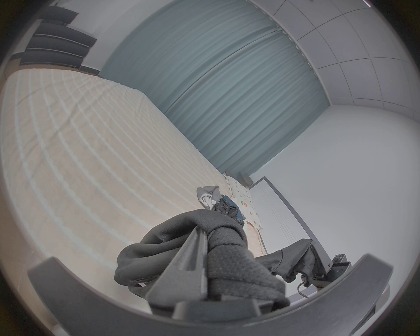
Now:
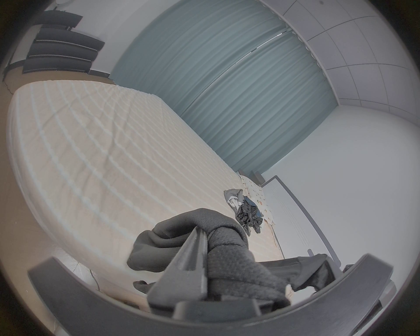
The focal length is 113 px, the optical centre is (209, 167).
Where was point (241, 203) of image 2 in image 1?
[215, 201]
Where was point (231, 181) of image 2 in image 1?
[212, 180]
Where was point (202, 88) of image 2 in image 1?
[187, 85]
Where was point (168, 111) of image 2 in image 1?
[148, 105]
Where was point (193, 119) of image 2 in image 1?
[178, 115]
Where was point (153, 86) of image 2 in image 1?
[140, 83]
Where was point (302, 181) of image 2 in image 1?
[292, 182]
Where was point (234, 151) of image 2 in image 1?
[220, 150]
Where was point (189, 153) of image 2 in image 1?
[160, 144]
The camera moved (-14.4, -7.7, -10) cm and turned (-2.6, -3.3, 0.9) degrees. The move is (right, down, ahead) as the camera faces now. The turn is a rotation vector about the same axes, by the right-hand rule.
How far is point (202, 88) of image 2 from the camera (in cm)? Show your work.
Same point in image 1: (187, 85)
Lens distortion: too large to triangulate
Depth ≈ 145.2 cm
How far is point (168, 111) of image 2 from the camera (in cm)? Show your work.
Same point in image 1: (148, 105)
Lens distortion: too large to triangulate
Depth ≈ 111.9 cm
